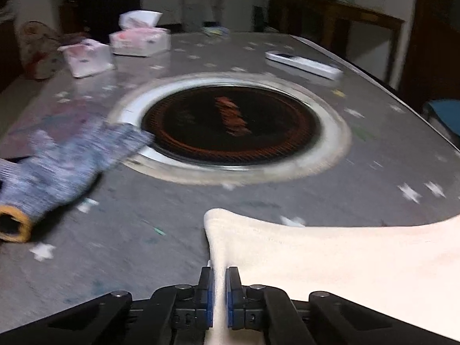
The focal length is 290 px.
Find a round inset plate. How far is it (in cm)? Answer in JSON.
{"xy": [238, 126], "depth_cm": 34.5}
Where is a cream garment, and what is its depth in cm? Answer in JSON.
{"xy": [441, 277], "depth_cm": 16.4}
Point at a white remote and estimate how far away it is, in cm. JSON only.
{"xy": [299, 62], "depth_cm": 51.8}
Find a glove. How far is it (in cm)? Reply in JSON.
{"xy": [50, 179], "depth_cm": 22.8}
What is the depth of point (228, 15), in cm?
362.3
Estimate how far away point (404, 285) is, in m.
0.163
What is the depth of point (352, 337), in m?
0.068
